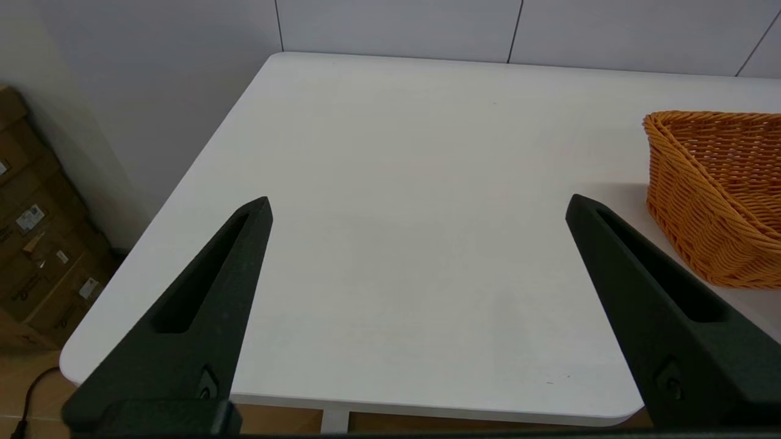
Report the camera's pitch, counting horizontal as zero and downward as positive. 43°.
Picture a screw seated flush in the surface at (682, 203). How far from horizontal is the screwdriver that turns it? 21°.
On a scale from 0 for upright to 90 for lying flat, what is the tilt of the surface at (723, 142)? 12°.
